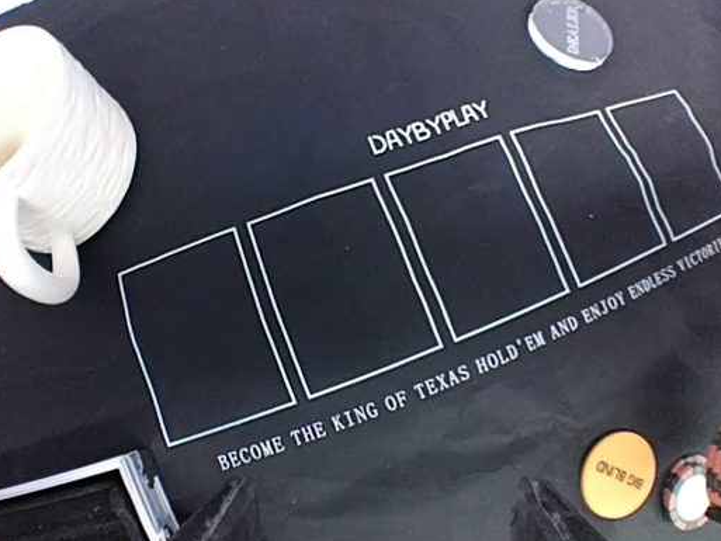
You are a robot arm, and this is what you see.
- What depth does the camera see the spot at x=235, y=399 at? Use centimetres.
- 22.5 centimetres
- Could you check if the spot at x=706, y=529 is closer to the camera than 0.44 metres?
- yep
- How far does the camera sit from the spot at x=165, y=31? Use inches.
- 10.6 inches
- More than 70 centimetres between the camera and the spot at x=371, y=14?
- nope
